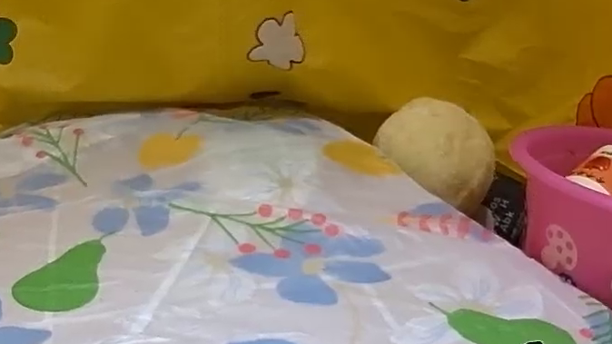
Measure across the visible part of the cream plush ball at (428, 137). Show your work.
Physical size ≈ 13.2 cm
Endpoints: (393, 113), (490, 181)
Apparent size = √((490 - 393)² + (181 - 113)²) = 118 px
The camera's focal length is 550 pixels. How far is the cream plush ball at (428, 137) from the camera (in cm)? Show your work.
Depth = focal length · physical size / apparent size = 550 · 13.2 / 118 = 61.5 cm
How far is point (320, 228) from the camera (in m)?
0.416
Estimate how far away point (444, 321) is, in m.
0.324
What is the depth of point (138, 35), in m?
0.508
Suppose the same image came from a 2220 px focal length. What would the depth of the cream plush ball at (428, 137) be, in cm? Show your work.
Depth = focal length · physical size / apparent size = 2220 · 13.2 / 118 = 248.3 cm
